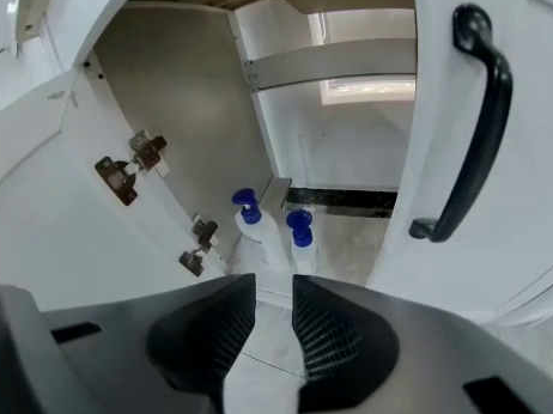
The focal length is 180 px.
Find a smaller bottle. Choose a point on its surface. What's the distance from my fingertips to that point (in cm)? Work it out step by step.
Where the fingertips would meet: at (266, 267), depth ≈ 10.7 cm
Smaller bottle: at (256, 225), depth ≈ 28.6 cm
Forward = object depth − fingertip depth = 28.6 − 10.7 = 17.9 cm
Right of the fingertips ≈ -2.7 cm
Down from the fingertips ≈ 1.6 cm
Straight-line distance = √(forward² + right² + down²) = √(17.9² + (-2.7)² + 1.6²) = 18.2 cm
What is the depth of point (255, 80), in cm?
46.8
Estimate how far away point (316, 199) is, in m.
0.67
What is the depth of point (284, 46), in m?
0.41
